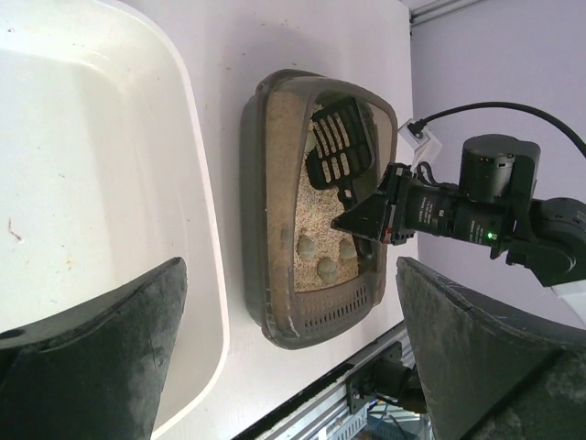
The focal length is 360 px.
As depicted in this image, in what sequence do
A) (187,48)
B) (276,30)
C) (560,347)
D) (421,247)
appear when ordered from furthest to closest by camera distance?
(421,247) > (276,30) > (187,48) > (560,347)

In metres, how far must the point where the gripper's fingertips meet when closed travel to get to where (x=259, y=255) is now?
0.27

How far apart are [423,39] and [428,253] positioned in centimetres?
53.8

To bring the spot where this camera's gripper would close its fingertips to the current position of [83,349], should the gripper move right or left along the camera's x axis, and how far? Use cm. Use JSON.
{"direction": "left", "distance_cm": 4.5}

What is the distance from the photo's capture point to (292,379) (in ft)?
1.77

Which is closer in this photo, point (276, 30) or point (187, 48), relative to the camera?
point (187, 48)

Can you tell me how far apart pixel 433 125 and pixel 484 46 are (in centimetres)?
19.7

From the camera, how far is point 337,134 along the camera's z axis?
517 mm

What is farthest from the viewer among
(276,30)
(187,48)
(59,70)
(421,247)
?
(421,247)

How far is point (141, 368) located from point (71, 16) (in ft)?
0.96

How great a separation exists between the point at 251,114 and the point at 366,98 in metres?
0.16

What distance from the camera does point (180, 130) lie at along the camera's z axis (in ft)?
1.08

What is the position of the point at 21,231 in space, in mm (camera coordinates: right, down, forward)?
(-226, 9, 291)

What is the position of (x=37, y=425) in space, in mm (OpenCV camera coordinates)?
(-50, 39, 68)

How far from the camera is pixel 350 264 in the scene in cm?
58.9

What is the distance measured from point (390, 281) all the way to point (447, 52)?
55.9 cm

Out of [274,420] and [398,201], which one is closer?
[398,201]

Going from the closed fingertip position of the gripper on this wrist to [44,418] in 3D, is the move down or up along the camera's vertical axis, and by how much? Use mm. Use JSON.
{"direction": "down", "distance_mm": 20}

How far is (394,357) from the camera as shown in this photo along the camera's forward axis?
0.75 meters

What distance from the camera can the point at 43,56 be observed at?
0.984 ft

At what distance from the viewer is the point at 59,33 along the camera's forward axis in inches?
11.41

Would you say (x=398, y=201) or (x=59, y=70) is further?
(x=398, y=201)

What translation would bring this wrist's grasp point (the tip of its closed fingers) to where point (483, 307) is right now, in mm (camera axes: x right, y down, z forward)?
(50, 3, -60)

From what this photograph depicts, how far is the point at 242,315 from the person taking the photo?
466mm

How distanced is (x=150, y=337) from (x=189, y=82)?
0.872 feet

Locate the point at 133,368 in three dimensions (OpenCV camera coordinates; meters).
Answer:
(-0.046, 0.042, 0.101)

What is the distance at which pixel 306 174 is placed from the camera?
0.53 m
